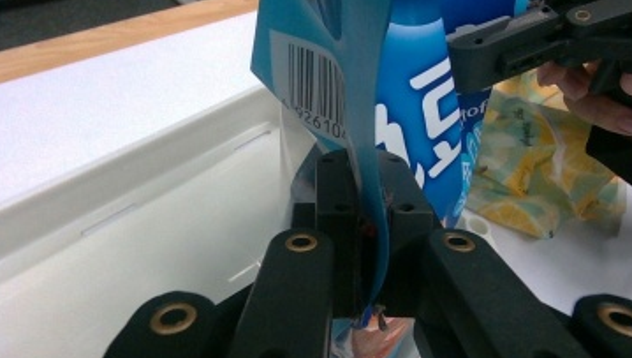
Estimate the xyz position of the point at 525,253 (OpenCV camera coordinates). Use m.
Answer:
(0.153, 0.054, 0.277)

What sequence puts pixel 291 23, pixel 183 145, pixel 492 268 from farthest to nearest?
pixel 183 145, pixel 291 23, pixel 492 268

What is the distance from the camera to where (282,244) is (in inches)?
2.84

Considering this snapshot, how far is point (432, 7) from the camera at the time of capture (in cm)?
12.1

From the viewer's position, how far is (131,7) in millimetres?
1574

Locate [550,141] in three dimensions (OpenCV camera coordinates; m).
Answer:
(0.146, -0.023, 0.233)

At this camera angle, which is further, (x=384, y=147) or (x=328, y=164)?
(x=384, y=147)

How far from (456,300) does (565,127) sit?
0.725 feet

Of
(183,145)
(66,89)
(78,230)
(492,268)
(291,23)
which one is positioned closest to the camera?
(492,268)

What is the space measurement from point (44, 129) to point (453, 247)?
0.32 metres

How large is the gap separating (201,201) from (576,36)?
22.7cm

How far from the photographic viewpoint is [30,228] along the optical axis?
0.22 metres

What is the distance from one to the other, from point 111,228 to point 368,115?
22.4cm

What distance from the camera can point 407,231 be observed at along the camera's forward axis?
0.08 m

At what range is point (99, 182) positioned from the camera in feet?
0.77

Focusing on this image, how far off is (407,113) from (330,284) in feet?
0.28

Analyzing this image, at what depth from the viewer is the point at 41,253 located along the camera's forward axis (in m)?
0.23

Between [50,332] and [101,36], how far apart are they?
32.4 centimetres

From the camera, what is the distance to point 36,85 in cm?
31.7

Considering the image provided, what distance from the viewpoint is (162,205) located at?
0.850ft

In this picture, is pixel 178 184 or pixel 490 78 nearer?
pixel 490 78

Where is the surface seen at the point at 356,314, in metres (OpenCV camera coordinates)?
(0.009, 0.030, 0.084)

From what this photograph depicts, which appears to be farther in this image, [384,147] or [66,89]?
[66,89]
